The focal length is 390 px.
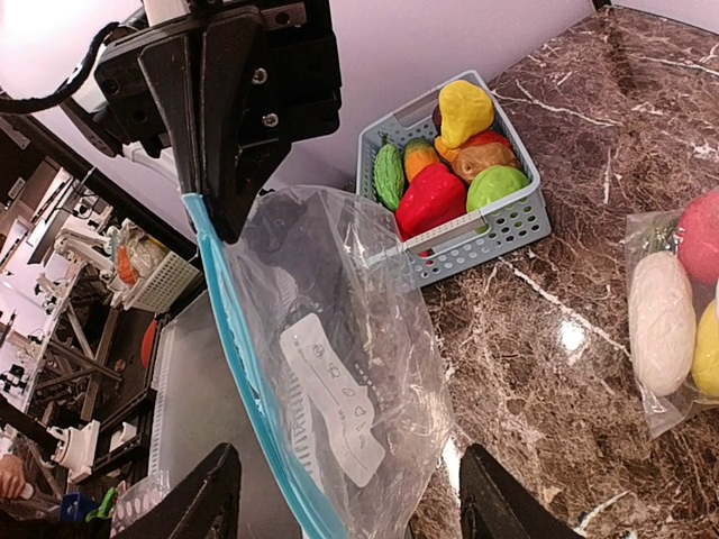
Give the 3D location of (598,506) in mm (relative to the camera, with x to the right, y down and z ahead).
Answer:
(185, 176, 207)

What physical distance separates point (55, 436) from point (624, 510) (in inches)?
42.10

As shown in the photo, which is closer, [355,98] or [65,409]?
[355,98]

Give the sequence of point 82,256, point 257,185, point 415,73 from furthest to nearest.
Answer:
point 82,256, point 415,73, point 257,185

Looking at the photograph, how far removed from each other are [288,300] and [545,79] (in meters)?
0.584

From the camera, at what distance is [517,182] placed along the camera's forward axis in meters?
0.351

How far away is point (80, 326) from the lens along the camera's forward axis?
2991 millimetres

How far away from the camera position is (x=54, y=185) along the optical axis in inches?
137.90

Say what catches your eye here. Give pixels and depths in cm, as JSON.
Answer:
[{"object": "bag", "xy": [337, 326], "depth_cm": 16.1}, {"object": "zipper", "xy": [239, 337], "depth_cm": 10.0}, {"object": "basket", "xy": [484, 236], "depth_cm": 36.4}]

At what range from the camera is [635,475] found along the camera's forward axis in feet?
0.662

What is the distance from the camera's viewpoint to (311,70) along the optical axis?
148 millimetres

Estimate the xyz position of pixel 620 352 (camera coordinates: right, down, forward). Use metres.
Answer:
(0.227, 0.068, 0.262)

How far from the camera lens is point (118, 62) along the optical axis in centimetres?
11.6

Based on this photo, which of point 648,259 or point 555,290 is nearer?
point 648,259

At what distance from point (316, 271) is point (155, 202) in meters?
0.668

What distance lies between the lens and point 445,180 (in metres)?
0.421

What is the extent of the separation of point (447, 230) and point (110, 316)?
4.030 metres

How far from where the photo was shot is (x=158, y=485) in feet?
1.563
